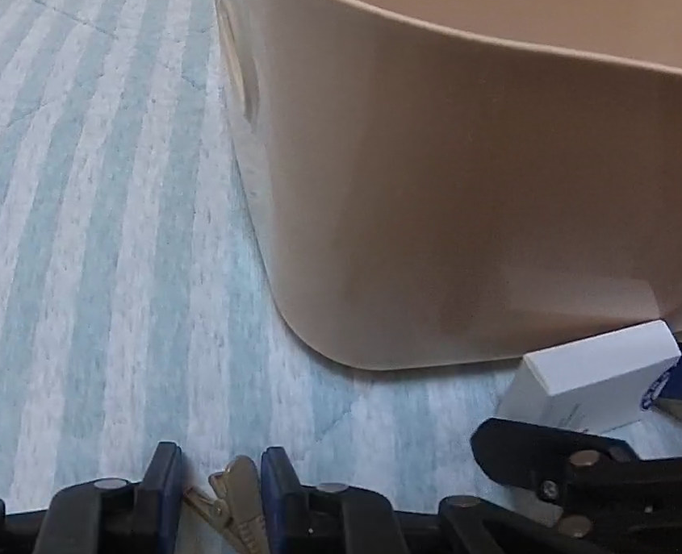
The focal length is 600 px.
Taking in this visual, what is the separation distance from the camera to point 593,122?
0.100 m

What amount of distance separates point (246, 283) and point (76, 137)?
101 millimetres

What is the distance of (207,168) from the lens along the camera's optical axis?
0.220m

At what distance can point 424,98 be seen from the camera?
9.6cm

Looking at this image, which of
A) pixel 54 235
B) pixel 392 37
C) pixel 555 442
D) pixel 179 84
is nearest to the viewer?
pixel 392 37

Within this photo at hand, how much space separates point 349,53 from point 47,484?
13.1 centimetres

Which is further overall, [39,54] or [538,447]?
[39,54]

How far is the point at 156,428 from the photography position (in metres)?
0.157

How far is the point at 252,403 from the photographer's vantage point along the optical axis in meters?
0.167

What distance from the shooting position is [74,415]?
0.154 meters

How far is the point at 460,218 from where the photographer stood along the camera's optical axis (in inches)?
4.75

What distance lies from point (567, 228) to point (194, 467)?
0.112m

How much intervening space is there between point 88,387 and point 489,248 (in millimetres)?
116

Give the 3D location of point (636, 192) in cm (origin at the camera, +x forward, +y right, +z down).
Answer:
(11.9, 6.5, -1.9)

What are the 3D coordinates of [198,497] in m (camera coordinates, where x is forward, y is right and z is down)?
(0.143, -0.035, 0.056)

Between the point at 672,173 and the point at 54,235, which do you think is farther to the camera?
the point at 54,235

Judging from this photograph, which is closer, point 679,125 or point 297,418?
point 679,125

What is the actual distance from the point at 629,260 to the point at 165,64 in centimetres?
21.5

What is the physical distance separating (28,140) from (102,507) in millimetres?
183

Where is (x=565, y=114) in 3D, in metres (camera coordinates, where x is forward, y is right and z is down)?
(0.098, 0.040, -0.028)

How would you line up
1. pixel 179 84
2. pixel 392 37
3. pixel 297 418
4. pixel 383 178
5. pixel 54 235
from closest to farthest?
1. pixel 392 37
2. pixel 383 178
3. pixel 297 418
4. pixel 54 235
5. pixel 179 84

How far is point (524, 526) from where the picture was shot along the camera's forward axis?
8.9 centimetres

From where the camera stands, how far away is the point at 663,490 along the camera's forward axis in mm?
107
